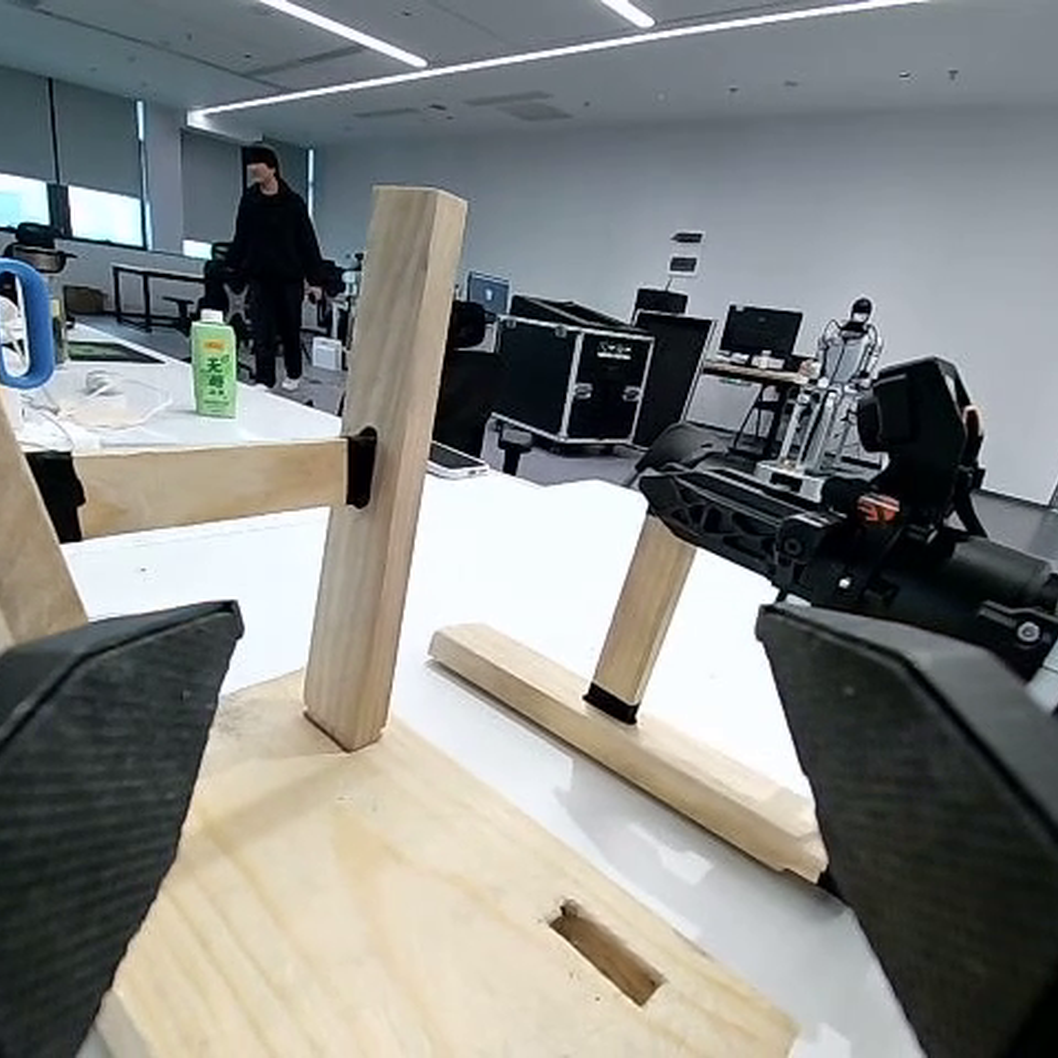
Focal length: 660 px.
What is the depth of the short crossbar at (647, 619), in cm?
30.0
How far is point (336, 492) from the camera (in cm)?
24.9
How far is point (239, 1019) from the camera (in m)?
0.17
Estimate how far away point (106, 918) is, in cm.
6.6
